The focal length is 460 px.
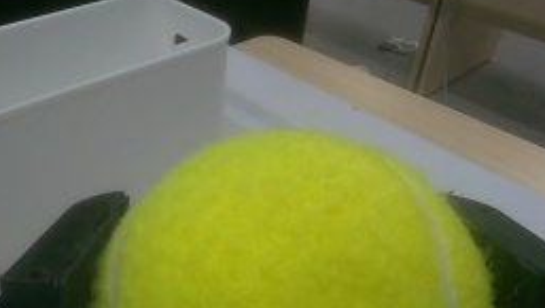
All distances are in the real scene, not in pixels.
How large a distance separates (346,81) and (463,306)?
440 mm

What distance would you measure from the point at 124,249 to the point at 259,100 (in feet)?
1.117

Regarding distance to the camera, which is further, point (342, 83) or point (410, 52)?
point (410, 52)

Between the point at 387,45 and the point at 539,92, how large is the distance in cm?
62.0

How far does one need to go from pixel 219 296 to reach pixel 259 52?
0.494 metres

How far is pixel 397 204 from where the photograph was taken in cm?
5.8

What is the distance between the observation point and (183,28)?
31.1 cm

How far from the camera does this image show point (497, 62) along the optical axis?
2070 millimetres

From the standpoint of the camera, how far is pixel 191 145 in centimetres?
29.0

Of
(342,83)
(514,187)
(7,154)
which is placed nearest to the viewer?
(7,154)

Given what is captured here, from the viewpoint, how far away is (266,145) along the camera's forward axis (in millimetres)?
66

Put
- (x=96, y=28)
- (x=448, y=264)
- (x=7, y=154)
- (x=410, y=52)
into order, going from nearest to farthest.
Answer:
(x=448, y=264)
(x=7, y=154)
(x=96, y=28)
(x=410, y=52)

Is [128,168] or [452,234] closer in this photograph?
[452,234]

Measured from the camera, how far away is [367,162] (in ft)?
0.206

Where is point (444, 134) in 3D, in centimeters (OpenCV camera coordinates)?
(14.7, -1.6, 41.2)

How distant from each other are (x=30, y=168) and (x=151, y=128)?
0.069 metres

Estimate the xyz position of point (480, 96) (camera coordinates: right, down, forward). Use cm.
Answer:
(78.2, -21.3, 182.8)

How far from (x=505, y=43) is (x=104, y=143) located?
2.330 metres

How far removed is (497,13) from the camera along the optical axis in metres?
1.483

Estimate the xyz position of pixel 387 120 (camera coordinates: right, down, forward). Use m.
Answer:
(0.102, -0.030, 0.426)

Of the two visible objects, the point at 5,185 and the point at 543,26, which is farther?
the point at 543,26

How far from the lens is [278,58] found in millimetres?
518

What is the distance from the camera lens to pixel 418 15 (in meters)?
2.386
